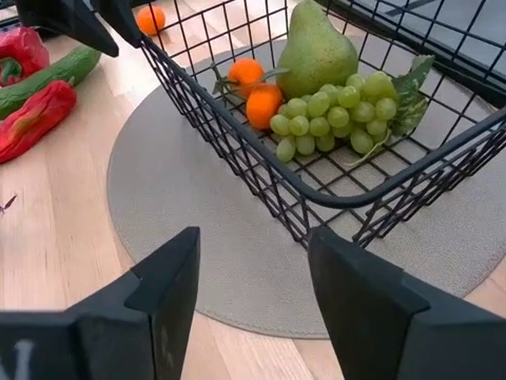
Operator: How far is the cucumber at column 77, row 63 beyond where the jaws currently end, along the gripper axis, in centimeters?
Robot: 36 cm.
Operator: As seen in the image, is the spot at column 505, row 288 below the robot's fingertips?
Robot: Yes.
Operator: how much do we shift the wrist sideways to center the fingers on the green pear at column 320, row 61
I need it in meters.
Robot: Right by 0.07 m.
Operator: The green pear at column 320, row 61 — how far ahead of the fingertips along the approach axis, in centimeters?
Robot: 21 cm.
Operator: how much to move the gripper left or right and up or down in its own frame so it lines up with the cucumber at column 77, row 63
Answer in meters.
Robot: Left by 0.20 m, then up by 0.06 m.
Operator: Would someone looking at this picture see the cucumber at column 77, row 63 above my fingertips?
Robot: Yes.
